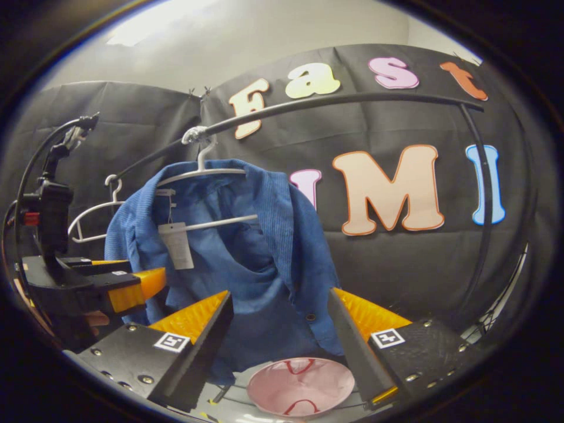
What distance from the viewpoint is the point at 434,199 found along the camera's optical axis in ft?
1.466

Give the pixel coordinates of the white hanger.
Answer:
[204,173]

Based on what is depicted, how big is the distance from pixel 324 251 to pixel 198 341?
29.6cm

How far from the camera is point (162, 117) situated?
743 mm

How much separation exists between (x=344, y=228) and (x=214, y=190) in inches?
18.28

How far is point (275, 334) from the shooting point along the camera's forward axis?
1.156 feet

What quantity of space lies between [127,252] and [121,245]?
20 mm

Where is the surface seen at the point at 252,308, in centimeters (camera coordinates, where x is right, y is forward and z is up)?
(-5.8, 32.6, -21.8)

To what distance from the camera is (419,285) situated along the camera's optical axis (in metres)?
0.462

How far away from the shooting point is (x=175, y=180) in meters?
0.275

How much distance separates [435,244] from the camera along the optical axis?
0.446 metres

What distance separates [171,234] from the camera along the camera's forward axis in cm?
27.8

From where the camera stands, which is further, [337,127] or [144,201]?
[337,127]

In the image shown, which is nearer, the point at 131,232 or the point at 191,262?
the point at 131,232

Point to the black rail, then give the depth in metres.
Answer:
(347, 98), 0.219 metres

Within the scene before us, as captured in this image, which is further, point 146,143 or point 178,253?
point 146,143

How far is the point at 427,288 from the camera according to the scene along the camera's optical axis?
1.450ft

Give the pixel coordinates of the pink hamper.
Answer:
(301, 387)

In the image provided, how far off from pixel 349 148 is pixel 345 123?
0.115 metres

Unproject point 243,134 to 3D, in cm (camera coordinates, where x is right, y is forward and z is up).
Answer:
(-18.6, 83.6, 42.6)
